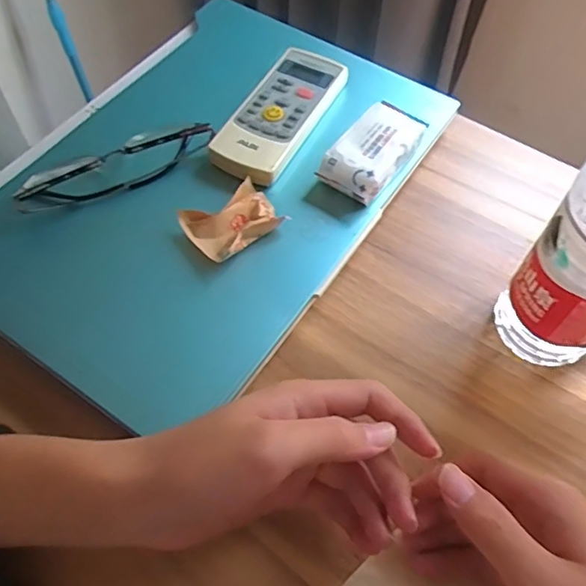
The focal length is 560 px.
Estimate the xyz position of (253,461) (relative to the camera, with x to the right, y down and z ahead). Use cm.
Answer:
(-1.7, 7.1, 23.6)

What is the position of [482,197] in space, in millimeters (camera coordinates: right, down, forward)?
(151, -77, 447)

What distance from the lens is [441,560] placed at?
11.92 inches

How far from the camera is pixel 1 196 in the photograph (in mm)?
402

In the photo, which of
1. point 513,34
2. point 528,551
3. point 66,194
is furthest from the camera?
point 513,34

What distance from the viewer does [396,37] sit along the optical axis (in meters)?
1.104

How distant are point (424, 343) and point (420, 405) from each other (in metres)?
0.046

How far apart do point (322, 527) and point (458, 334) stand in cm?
15.6

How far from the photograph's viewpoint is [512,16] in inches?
47.24

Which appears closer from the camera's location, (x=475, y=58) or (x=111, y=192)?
(x=111, y=192)

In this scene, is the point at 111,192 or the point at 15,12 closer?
the point at 111,192

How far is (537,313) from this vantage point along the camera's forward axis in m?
0.326

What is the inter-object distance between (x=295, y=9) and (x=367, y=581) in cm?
126.7

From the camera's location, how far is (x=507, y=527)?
245 mm

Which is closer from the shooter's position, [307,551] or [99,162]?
[307,551]

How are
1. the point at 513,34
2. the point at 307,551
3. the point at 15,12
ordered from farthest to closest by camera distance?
the point at 513,34, the point at 15,12, the point at 307,551

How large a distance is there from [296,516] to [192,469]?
8.9 cm

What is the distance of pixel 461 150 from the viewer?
0.468 meters

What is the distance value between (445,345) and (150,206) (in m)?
0.229

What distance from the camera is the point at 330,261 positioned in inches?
14.88

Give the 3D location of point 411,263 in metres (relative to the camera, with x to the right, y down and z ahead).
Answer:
(0.087, -0.022, 0.410)

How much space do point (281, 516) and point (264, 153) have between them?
0.245m

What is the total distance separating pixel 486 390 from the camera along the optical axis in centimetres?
35.9
